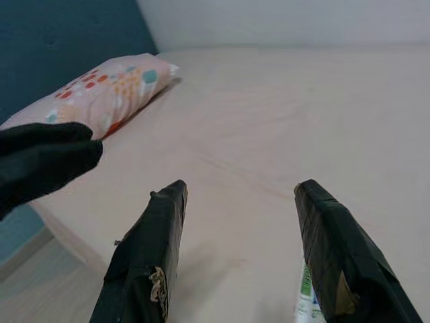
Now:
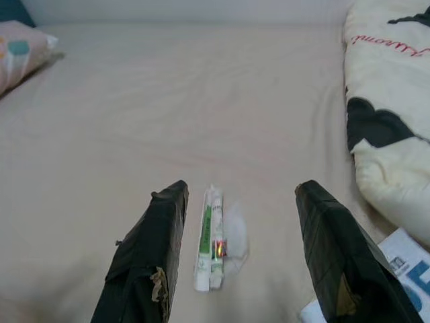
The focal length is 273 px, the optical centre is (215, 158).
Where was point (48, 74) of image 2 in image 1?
[168, 97]
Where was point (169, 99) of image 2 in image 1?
[274, 128]
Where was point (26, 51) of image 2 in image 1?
[154, 79]
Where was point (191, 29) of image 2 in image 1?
[298, 53]
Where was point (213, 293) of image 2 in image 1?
out of view
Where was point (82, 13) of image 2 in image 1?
[197, 40]
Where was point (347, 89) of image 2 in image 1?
out of view
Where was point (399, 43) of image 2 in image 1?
out of view
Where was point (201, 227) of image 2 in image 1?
[302, 266]
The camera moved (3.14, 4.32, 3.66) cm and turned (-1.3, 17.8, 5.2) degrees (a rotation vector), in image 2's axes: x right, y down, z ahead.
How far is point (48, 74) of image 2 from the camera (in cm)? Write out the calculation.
Same point in image 1: (168, 97)
Lens distortion: small
Corrected for the turn = (168, 97) rotated by (1.3, -17.8, -5.2) degrees = (65, 92)
Parallax in y = 92 - 74 = 18 px
Pixels from centre = 92 - 158 = -66 px
Depth = (focal length · move down - pixels from centre · move ahead) / parallax = (273 · 4.32 - (-66) · 3.66) / 18 = (1179.36 - (-241.56)) / 18 = 1420.92 / 18 = 78.9 cm
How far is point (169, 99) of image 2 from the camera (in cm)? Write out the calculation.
Same point in image 1: (274, 128)
Lens distortion: small
Corrected for the turn = (274, 128) rotated by (1.3, -17.8, -5.2) degrees = (185, 121)
Parallax in y = 121 - 99 = 22 px
Pixels from centre = 121 - 158 = -37 px
Depth = (focal length · move down - pixels from centre · move ahead) / parallax = (273 · 4.32 - (-37) · 3.66) / 22 = (1179.36 - (-135.42)) / 22 = 1314.78 / 22 = 59.8 cm
